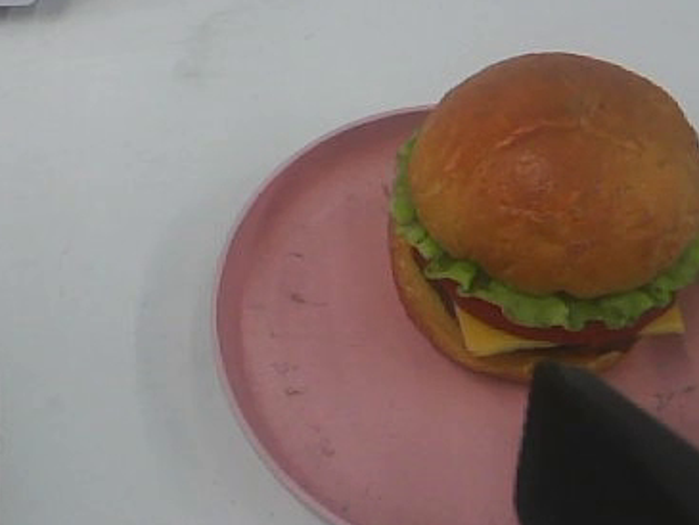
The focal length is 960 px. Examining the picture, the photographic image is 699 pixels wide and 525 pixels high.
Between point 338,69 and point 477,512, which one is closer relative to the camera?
point 477,512

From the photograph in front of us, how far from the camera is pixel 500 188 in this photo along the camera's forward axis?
337 mm

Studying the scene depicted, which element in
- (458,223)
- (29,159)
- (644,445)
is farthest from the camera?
(29,159)

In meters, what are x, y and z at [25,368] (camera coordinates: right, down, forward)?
(-0.134, 0.044, 0.390)

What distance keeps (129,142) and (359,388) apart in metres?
0.17

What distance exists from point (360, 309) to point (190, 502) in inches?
4.16

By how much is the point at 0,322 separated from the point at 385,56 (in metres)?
0.23

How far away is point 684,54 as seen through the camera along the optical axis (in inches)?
20.05

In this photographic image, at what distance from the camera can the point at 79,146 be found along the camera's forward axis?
1.497 feet

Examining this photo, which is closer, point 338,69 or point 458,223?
point 458,223

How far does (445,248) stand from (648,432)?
0.26 meters

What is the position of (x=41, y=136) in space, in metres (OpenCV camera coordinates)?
(-0.152, -0.062, 0.458)

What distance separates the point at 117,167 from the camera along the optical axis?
1.476 ft

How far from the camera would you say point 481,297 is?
1.147ft

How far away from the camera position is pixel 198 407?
384 millimetres

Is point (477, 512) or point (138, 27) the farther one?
point (138, 27)

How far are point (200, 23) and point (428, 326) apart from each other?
223 mm

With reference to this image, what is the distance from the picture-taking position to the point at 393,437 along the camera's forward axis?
378mm

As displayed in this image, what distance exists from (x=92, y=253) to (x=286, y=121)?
0.12m

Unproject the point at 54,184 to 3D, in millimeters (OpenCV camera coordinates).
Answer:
(-140, -36, 443)

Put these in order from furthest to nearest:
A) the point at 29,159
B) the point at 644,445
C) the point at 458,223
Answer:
the point at 29,159, the point at 458,223, the point at 644,445

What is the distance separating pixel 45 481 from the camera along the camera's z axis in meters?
0.36

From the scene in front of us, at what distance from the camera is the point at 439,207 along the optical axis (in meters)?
0.35
